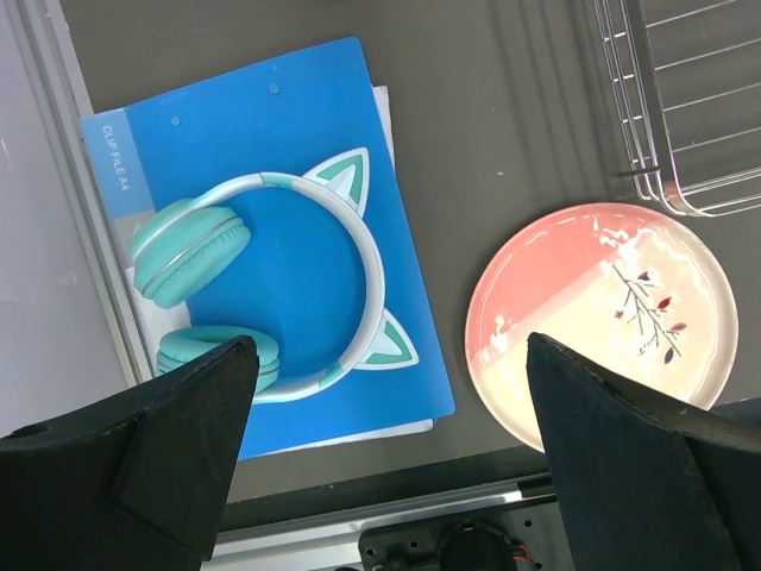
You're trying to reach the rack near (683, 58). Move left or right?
Right.
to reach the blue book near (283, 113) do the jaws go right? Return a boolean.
False
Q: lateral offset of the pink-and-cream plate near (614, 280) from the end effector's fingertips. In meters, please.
0.18 meters right or so.
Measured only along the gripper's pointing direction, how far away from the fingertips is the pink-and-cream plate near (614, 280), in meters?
The pink-and-cream plate near (614, 280) is 0.16 meters ahead.
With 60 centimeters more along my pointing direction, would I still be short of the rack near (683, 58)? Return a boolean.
False
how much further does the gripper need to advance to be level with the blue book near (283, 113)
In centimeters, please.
26 centimeters or so.
